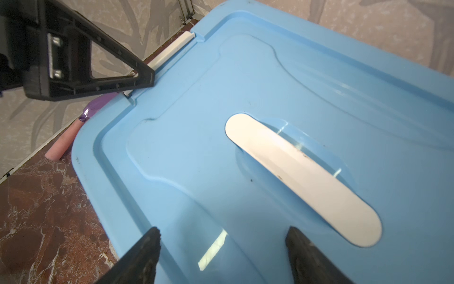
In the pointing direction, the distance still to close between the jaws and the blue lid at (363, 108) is 5.3 cm.
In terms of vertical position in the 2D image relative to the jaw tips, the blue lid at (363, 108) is further up.
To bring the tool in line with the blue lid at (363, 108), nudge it right.
